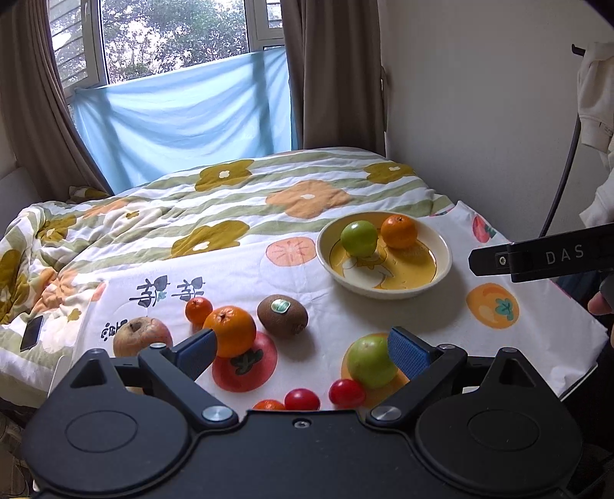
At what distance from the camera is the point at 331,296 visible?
0.380 meters

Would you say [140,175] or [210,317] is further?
[140,175]

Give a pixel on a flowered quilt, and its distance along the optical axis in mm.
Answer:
(230,200), 1037 mm

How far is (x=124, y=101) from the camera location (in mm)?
1208

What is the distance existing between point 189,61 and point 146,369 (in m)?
1.752

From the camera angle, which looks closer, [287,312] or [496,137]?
[287,312]

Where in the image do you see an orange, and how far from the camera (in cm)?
[399, 231], 41.4 cm

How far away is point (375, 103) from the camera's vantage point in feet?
4.516

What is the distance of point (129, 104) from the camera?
1.226m

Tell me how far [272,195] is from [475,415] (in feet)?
3.418

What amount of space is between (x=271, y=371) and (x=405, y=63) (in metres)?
1.458

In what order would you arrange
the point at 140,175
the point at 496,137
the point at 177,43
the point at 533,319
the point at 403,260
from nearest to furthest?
the point at 533,319, the point at 403,260, the point at 496,137, the point at 177,43, the point at 140,175

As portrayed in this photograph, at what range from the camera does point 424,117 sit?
1117 millimetres

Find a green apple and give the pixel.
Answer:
(359, 238)

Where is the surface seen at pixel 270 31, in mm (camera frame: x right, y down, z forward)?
(-179, -1332, 1211)

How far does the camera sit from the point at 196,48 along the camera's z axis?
3.883 feet

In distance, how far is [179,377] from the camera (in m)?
0.077

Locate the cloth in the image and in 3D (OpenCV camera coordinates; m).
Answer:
(384, 315), at (0.103, 0.062, 0.346)

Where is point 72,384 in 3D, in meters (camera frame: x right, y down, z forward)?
(-0.073, 0.038, 0.063)

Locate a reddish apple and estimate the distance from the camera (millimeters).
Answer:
(142, 338), 262 millimeters

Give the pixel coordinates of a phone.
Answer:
(32, 333)

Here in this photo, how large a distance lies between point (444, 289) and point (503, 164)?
749mm

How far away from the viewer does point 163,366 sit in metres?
0.082
